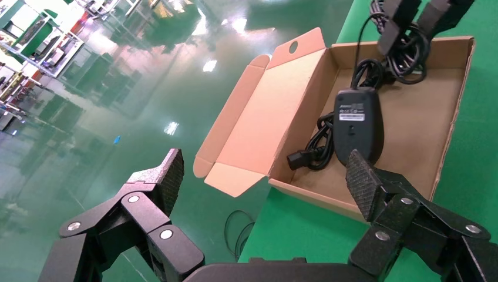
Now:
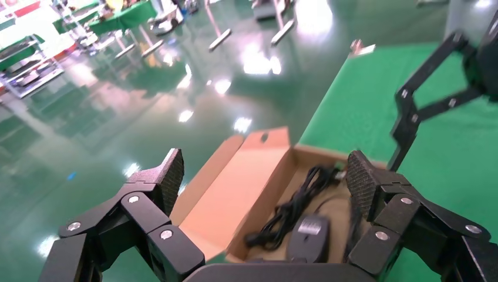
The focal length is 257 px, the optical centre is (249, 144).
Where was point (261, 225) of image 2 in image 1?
[305, 143]
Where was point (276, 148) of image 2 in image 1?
[310, 54]
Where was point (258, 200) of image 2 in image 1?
[296, 115]
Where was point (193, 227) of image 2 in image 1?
[229, 160]
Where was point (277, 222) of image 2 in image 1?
[323, 136]
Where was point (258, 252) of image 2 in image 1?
[305, 173]
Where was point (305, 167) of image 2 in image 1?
[347, 70]
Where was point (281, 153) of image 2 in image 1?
[316, 57]
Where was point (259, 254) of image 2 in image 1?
[306, 174]
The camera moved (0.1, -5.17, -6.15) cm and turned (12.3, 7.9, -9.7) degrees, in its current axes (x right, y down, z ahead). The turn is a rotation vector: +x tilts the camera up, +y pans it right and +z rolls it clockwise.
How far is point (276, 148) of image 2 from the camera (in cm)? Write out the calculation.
Same point in image 1: (310, 54)
Lens distortion: small
Corrected for the turn = (310, 54) rotated by (-12.3, -7.9, 9.7) degrees = (280, 121)
Shift in y = 121 - 148 = -27 px
Pixels from centre = 121 - 144 = -23 px
Depth = (focal length * move down - pixels from centre * move ahead) / shift = (257 * (-5.17) - (-23) * (-6.15)) / (-27) = (-1328.69 - 141.45) / (-27) = -1470.14 / (-27) = 54.4 cm
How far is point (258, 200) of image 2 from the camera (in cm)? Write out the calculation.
Same point in image 1: (296, 115)
Lens distortion: small
Corrected for the turn = (296, 115) rotated by (-12.3, -7.9, 9.7) degrees = (260, 175)
Shift in y = 175 - 200 = -25 px
Pixels from centre = 175 - 144 = 31 px
Depth = (focal length * move down - pixels from centre * move ahead) / shift = (257 * (-5.17) - 31 * (-6.15)) / (-25) = (-1328.69 - (-190.65)) / (-25) = -1138.04 / (-25) = 45.5 cm
